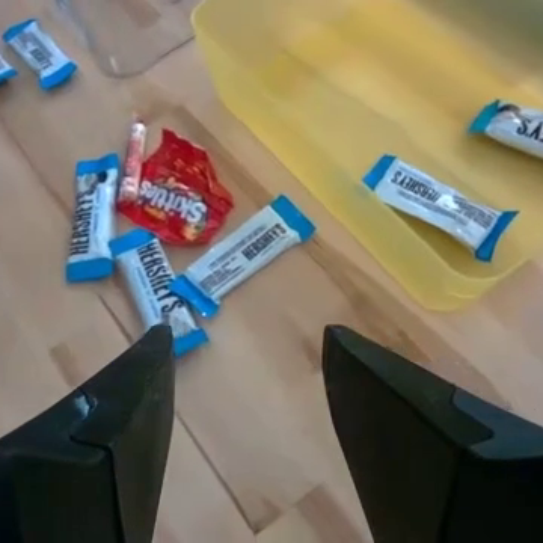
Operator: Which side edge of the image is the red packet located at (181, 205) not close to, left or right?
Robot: Right.
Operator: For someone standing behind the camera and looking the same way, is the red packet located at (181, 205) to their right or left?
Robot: Left.
